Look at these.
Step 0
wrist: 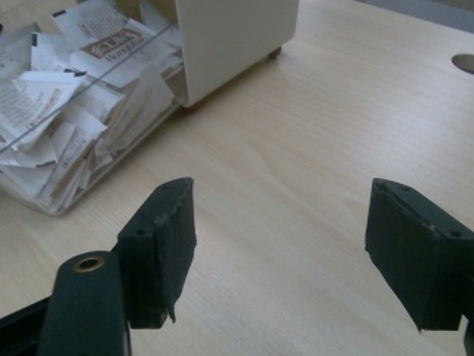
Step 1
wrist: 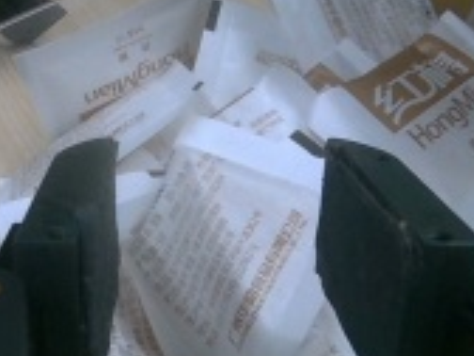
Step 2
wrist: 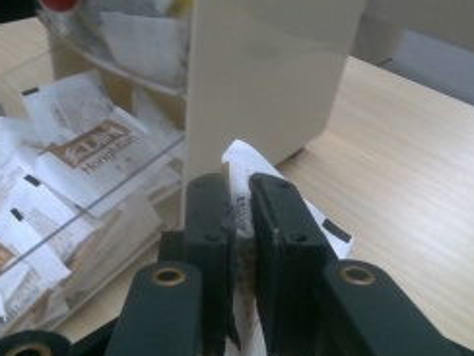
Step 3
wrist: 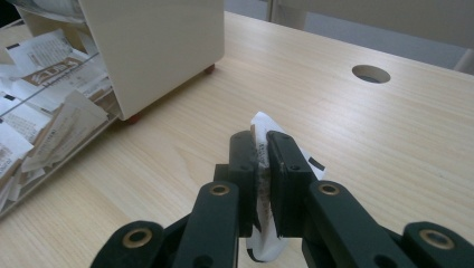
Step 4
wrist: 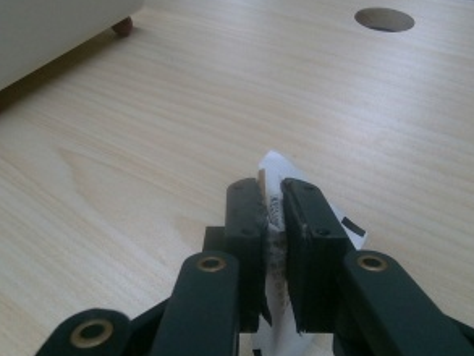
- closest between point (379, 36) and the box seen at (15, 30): box seen at (15, 30)
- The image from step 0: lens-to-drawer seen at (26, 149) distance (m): 0.180
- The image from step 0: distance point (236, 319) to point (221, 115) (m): 0.166
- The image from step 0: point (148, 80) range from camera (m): 0.207
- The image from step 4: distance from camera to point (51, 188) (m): 0.175
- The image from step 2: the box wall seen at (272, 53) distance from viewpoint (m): 0.217
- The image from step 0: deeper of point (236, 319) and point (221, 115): point (221, 115)
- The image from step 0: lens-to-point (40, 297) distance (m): 0.172
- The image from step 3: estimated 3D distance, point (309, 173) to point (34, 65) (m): 0.257
